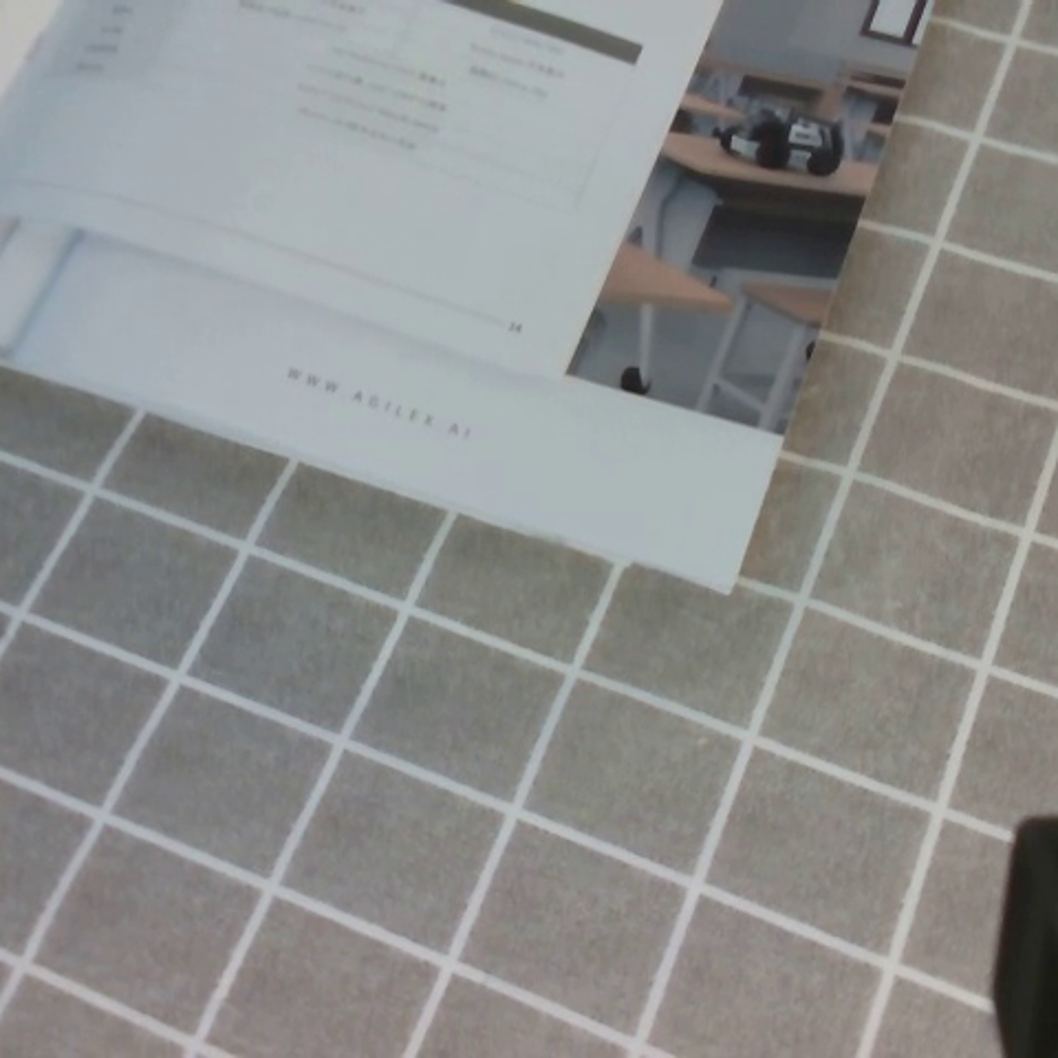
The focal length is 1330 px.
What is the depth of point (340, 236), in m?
0.380
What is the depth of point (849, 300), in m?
0.381
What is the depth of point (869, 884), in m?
0.322
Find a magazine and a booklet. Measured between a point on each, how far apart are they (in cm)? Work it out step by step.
Magazine: pixel (752, 245), depth ≈ 37.7 cm
Booklet: pixel (400, 408), depth ≈ 36.6 cm
Gap across the image ≈ 10.9 cm
Depth gap = 37.7 - 36.6 = 1.1 cm
Total distance = √(gap across the image² + depth gap²) = √(10.9² + 1.1²) = 11.0 cm
